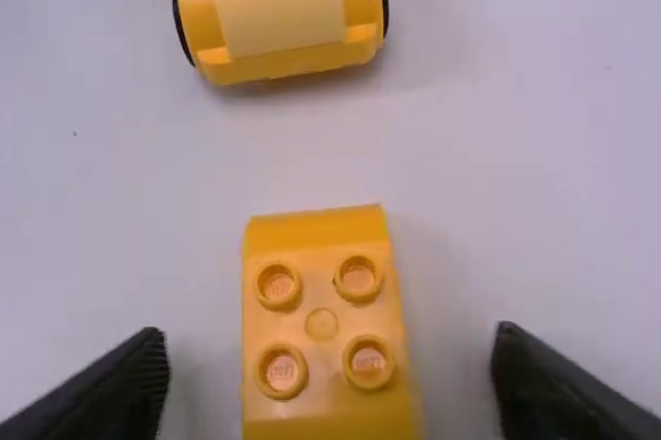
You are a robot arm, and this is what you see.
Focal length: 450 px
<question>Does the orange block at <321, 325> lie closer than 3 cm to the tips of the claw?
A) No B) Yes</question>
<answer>B</answer>
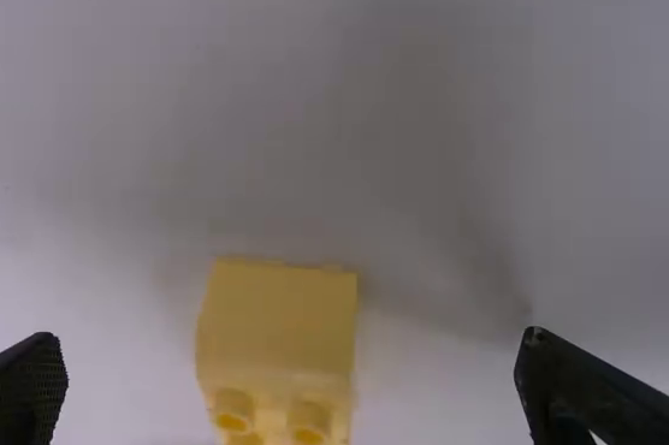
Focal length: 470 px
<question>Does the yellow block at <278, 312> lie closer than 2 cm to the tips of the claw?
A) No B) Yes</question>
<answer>B</answer>
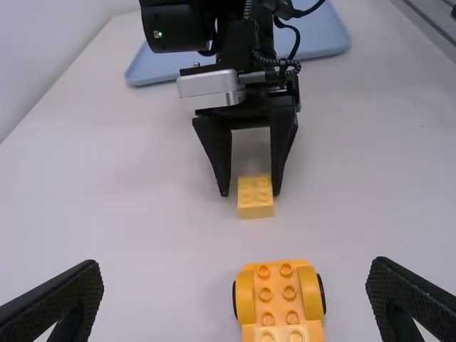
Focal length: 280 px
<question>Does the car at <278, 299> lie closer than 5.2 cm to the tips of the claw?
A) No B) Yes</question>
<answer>A</answer>
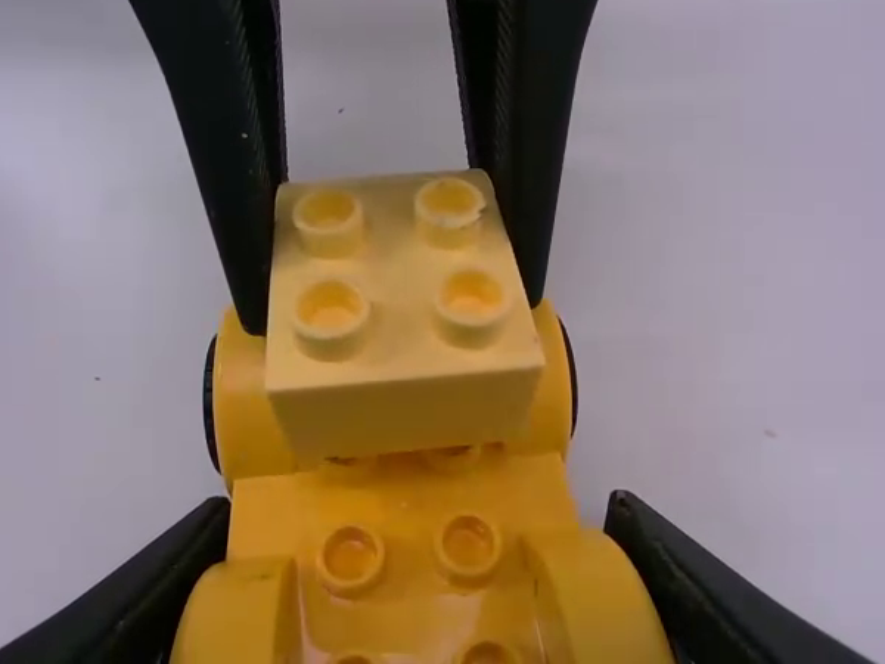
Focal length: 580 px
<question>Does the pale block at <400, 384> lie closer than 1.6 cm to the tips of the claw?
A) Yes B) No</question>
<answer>B</answer>
